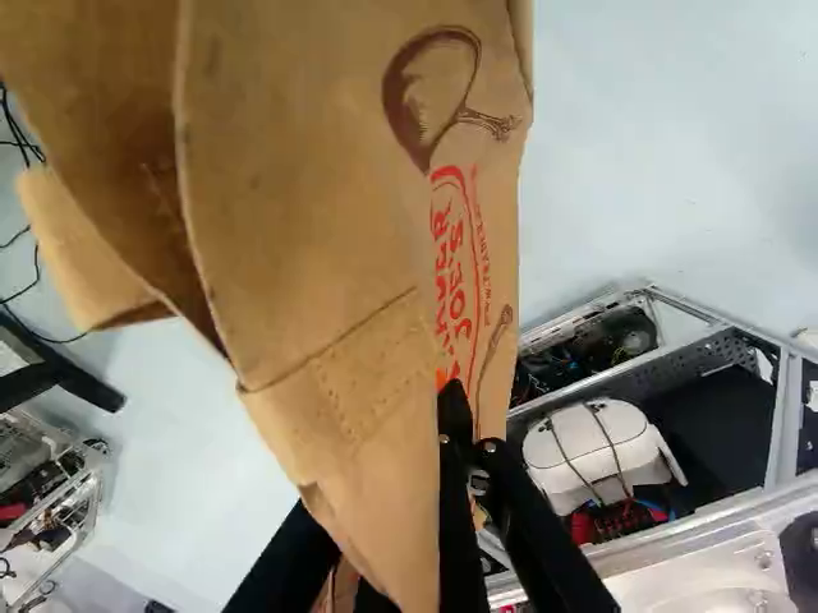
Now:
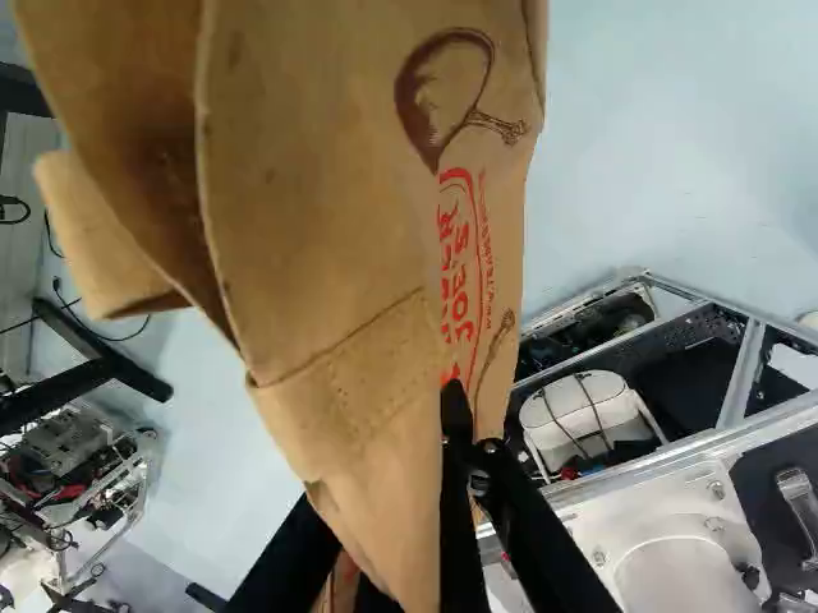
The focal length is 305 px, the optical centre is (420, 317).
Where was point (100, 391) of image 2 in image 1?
[41, 399]
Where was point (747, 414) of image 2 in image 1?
[798, 471]
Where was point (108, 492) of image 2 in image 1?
[53, 509]
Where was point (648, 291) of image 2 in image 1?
[651, 306]
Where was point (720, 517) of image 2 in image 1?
[764, 590]
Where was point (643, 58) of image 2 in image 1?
[656, 54]
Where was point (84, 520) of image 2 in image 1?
[27, 541]
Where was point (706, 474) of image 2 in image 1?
[755, 544]
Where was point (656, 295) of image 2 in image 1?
[660, 311]
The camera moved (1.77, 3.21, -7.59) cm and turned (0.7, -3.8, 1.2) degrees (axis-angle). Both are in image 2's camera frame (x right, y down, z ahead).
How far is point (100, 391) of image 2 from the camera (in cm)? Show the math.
Match in image 1: (41, 399)
Lens distortion: too large to triangulate
Estimated depth ~ 120.6 cm
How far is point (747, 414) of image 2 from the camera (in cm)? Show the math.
Match in image 1: (798, 471)
Lens distortion: too large to triangulate
Estimated depth ~ 30.6 cm
